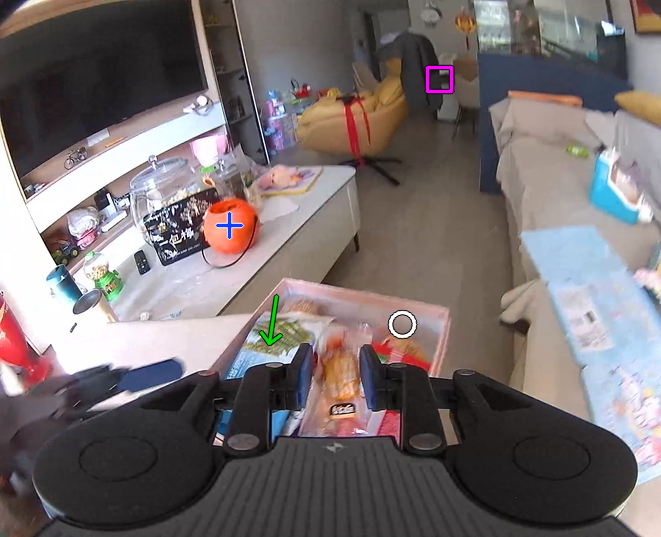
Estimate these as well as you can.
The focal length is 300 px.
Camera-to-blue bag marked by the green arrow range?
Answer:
286 millimetres
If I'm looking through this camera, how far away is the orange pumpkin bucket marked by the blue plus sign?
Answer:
721 millimetres
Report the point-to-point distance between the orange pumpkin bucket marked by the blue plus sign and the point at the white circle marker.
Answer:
556 millimetres
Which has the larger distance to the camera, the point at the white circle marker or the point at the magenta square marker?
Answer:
The point at the magenta square marker
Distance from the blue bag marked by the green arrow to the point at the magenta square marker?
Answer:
1893 millimetres
